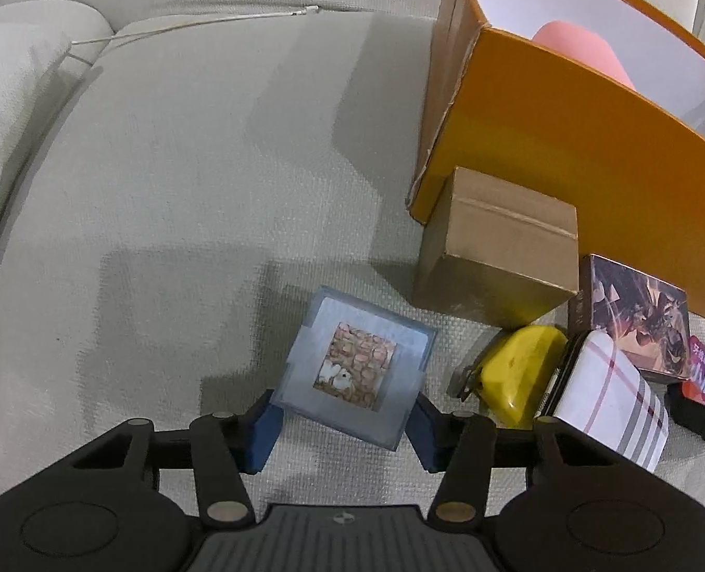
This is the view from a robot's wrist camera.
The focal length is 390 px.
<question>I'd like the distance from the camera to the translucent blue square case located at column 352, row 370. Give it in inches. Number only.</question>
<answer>5.1</answer>
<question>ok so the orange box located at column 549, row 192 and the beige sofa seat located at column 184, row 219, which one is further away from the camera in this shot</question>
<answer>beige sofa seat</answer>
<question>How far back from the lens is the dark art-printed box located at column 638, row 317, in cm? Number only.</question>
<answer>17.3</answer>
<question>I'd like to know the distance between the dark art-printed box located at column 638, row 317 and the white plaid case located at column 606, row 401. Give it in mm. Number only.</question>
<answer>66</answer>
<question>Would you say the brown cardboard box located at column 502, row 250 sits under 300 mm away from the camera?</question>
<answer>yes</answer>
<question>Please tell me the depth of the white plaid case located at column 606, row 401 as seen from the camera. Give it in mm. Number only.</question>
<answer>139</answer>
